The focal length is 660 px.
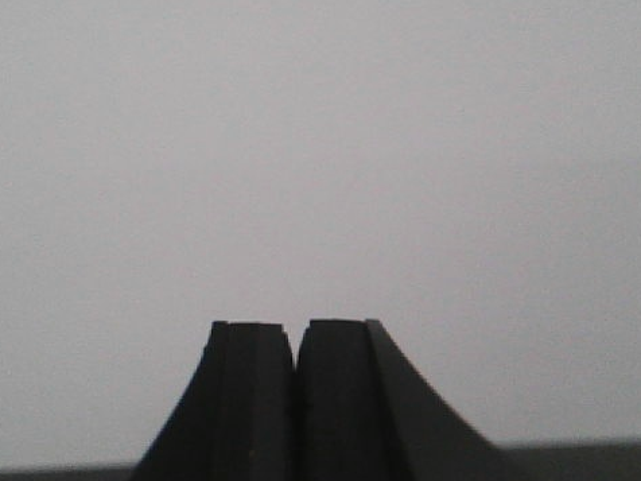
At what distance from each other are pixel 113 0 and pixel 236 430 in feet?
3.019

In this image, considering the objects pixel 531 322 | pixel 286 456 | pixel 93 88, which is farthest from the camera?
pixel 531 322

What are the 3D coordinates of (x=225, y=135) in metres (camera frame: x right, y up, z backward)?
(-0.133, 0.147, -0.917)

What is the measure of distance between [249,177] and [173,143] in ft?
0.381

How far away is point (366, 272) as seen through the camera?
0.948m

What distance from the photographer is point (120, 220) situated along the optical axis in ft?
2.980

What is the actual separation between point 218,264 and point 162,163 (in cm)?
16.1

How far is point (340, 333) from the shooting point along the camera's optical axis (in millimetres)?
104

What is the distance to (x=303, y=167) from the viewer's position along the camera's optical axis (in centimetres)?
93.2

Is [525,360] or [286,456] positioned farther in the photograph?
[525,360]

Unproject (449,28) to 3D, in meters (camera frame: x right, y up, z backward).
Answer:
(0.183, 0.301, -0.940)

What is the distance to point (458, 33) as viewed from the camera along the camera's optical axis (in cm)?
94.2

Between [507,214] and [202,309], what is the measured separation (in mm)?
450

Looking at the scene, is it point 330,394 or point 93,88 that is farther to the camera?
point 93,88

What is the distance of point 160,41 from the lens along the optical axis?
2.950 ft

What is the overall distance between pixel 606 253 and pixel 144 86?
0.696 m

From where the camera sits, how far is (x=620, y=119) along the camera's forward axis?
97.4 cm

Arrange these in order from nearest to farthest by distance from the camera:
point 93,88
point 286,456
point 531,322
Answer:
1. point 286,456
2. point 93,88
3. point 531,322

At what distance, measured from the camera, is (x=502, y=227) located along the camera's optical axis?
0.966 m

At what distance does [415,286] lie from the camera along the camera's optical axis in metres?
0.956

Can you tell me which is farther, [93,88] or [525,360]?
[525,360]

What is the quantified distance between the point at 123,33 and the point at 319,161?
0.324 meters

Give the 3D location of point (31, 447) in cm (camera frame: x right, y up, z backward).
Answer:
(-38.9, -27.8, -91.0)
